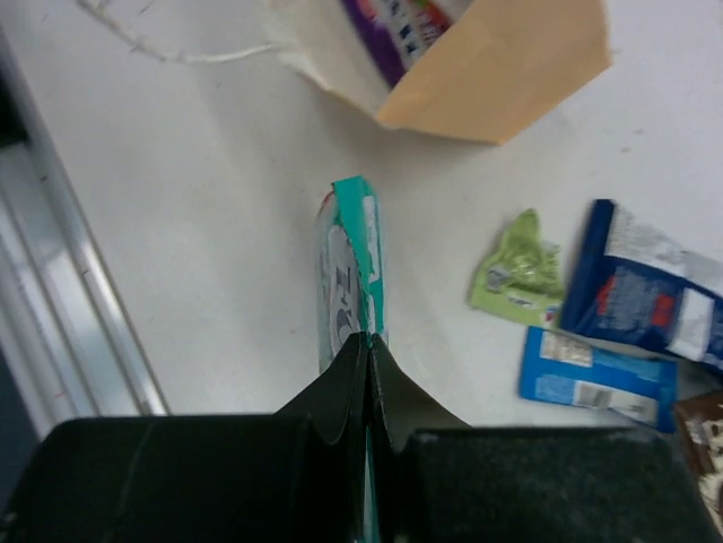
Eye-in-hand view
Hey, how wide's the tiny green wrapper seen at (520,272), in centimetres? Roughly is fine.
7
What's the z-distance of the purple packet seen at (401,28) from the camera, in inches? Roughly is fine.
13
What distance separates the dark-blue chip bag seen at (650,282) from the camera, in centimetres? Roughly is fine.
38
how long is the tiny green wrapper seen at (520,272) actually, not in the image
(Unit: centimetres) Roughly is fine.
10
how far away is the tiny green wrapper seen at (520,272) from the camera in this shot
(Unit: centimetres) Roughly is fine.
39
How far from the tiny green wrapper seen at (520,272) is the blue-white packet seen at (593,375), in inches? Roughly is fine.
4
